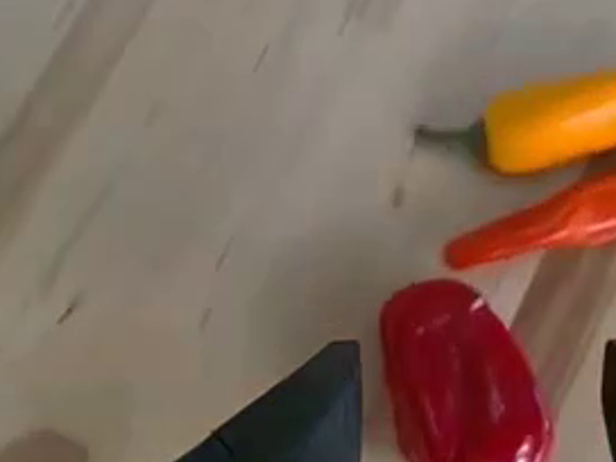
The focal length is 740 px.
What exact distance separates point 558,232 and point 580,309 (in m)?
0.018

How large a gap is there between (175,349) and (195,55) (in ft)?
0.181

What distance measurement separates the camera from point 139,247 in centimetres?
14.1

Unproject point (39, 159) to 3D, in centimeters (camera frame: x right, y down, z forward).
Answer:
(-4.7, -1.3, 14.3)

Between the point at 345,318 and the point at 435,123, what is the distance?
0.042 meters

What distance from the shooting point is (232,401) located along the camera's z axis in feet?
0.454

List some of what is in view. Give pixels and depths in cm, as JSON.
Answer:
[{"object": "red pepper", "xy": [463, 395], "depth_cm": 12.1}]

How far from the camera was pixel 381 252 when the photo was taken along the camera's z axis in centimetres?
14.1

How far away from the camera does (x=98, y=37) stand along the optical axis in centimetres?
14.5

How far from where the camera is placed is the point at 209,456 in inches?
2.83

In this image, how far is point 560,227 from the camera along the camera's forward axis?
5.30 inches

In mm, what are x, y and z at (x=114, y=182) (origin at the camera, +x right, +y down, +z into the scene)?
(-34, -9, 142)

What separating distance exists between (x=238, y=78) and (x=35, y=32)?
3.7 centimetres

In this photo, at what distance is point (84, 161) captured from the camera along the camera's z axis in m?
0.143

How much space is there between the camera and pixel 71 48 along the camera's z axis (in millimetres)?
145
